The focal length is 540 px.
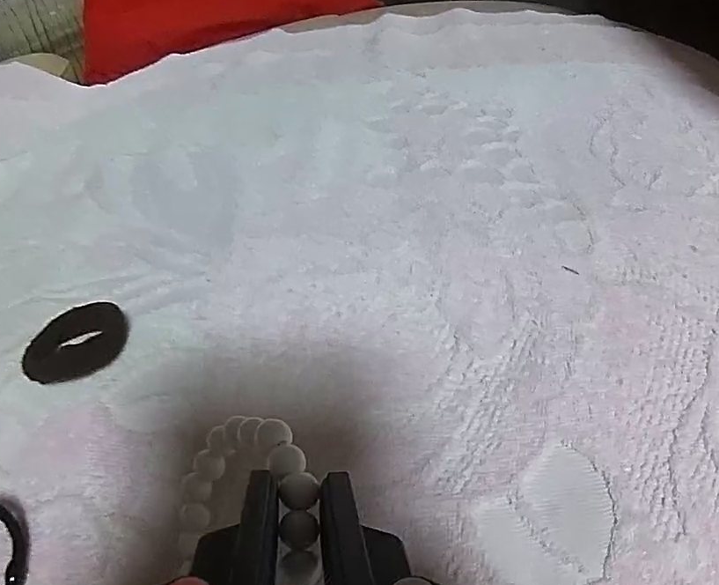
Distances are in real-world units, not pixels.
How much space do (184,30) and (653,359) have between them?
64.6 cm

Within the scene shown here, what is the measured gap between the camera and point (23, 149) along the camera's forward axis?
0.427 metres

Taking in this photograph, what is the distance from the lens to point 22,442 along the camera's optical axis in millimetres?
186

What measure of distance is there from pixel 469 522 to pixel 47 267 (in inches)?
10.15

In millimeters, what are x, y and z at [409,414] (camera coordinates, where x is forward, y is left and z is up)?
(181, -17, -41)

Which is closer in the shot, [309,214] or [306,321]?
[306,321]

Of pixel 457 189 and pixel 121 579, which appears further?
pixel 457 189

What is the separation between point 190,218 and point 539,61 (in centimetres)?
27.0

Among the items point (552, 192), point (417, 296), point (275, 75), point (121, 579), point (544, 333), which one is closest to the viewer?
point (121, 579)

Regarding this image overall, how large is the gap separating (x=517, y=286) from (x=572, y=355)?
3.8 centimetres

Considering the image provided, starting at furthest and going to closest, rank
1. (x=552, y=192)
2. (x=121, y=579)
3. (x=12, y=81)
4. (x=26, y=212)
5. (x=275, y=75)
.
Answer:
(x=12, y=81)
(x=275, y=75)
(x=26, y=212)
(x=552, y=192)
(x=121, y=579)

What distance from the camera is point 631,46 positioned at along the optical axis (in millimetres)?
372

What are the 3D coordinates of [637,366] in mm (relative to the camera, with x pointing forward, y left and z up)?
(179, -103, -25)

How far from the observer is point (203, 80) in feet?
1.399

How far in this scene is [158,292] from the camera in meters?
0.236

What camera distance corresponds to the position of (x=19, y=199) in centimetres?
34.8

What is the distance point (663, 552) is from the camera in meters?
0.132

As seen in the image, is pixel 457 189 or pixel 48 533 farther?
pixel 457 189

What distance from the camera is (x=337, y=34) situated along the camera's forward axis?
0.460 metres

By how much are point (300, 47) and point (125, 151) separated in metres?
0.188

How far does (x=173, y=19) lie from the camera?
23.92 inches

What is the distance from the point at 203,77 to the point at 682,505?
453mm

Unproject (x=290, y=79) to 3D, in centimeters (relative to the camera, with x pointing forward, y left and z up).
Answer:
(39.0, 4.8, 16.3)
